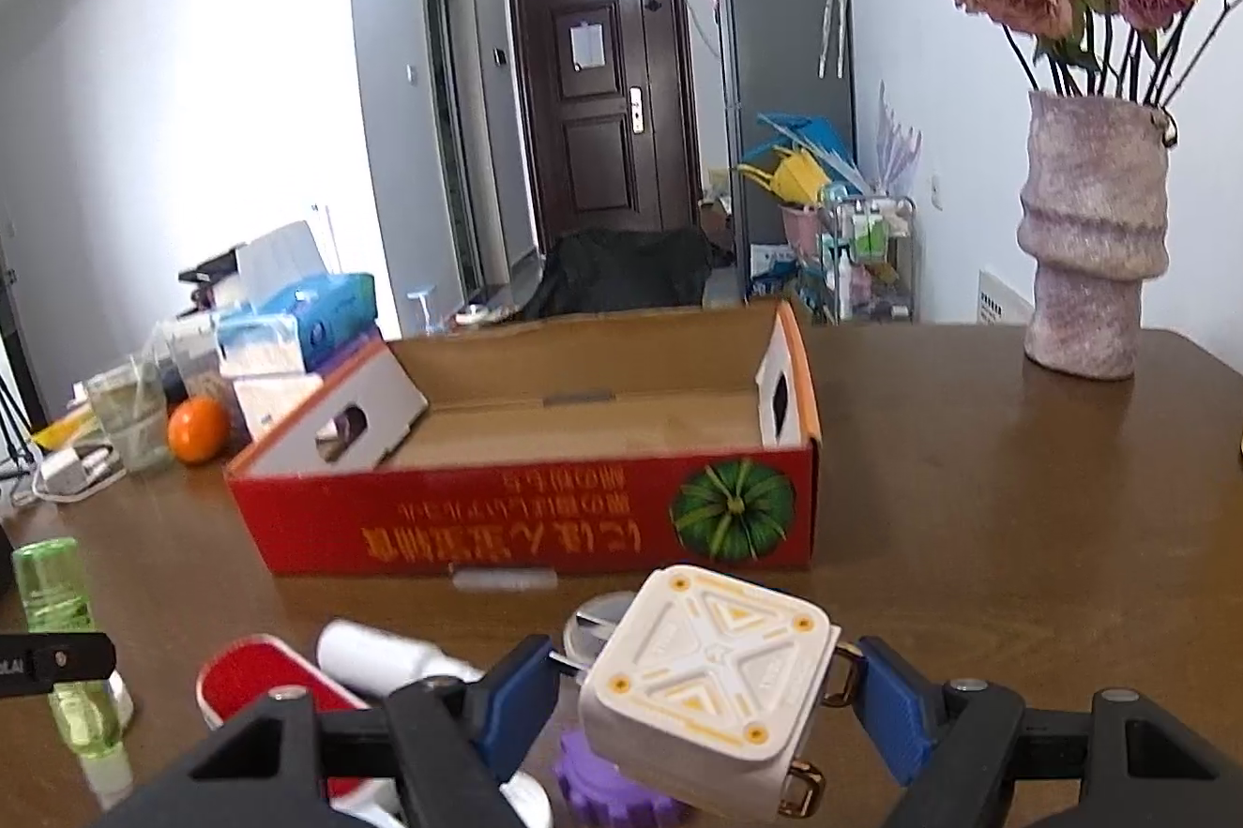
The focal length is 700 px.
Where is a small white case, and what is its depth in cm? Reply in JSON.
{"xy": [701, 694], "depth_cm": 11.7}
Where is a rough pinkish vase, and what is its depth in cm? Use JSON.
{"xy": [1091, 229], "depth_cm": 46.2}
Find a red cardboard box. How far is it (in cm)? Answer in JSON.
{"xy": [674, 457], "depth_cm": 31.2}
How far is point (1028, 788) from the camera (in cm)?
21.1
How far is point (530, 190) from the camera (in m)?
4.46
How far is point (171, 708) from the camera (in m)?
0.27
